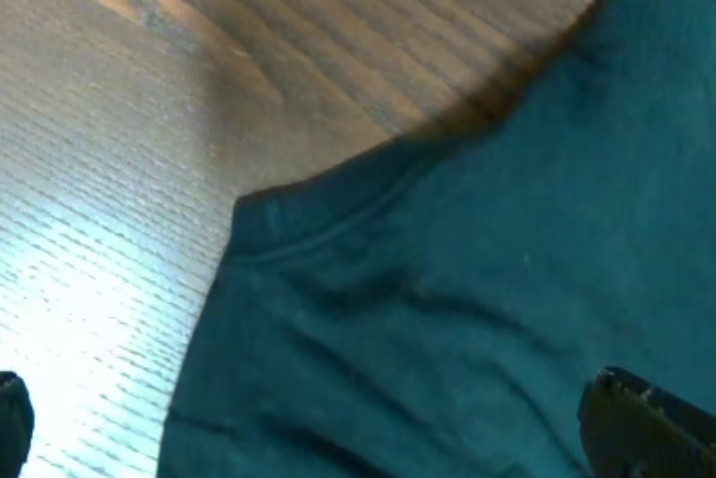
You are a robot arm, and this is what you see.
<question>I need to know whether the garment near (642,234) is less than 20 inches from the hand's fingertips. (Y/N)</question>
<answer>Y</answer>
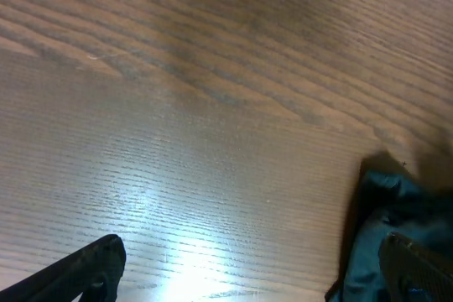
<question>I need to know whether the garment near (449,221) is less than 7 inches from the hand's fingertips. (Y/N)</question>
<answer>N</answer>
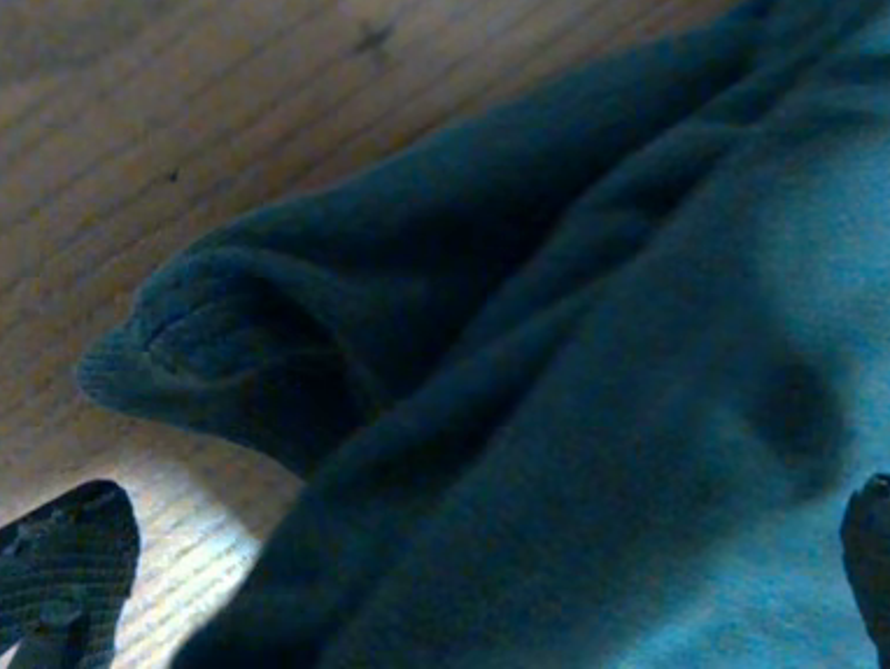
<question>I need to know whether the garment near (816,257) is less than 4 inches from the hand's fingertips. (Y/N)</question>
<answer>Y</answer>
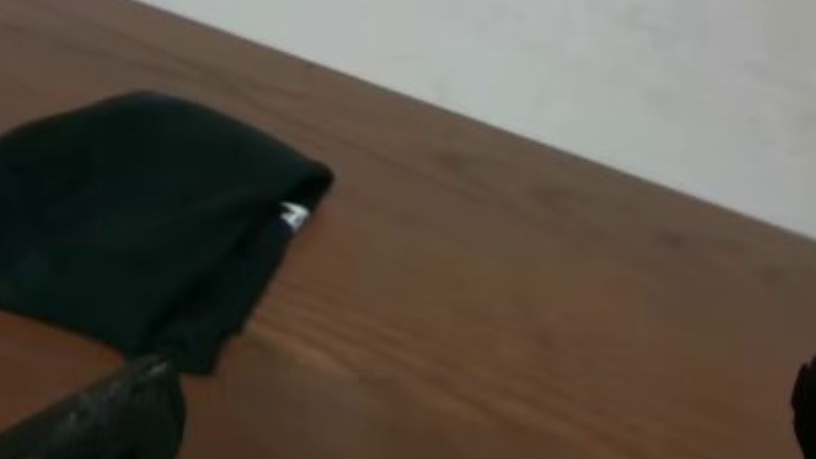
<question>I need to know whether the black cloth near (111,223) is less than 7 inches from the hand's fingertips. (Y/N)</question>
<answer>N</answer>
